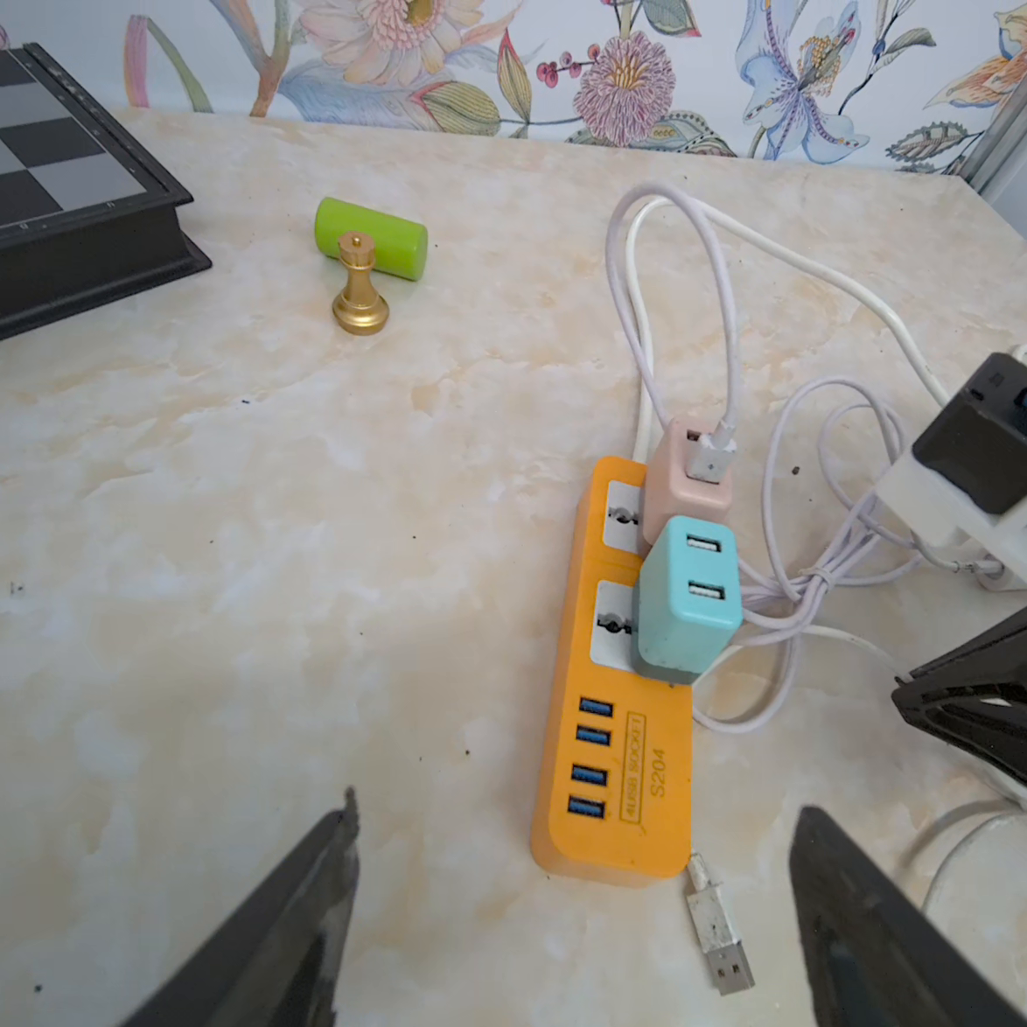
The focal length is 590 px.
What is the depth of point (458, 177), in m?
0.43
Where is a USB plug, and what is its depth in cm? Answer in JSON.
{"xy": [723, 949], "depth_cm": 20.6}
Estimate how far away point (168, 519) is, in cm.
24.2
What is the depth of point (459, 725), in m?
0.23
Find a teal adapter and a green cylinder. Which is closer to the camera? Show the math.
Teal adapter: pixel (688, 606), depth ≈ 18.3 cm
Green cylinder: pixel (402, 238), depth ≈ 33.3 cm
Comparison: 18.3 < 33.3
Closer: teal adapter
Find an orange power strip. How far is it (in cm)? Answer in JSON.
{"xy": [612, 811], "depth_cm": 19.1}
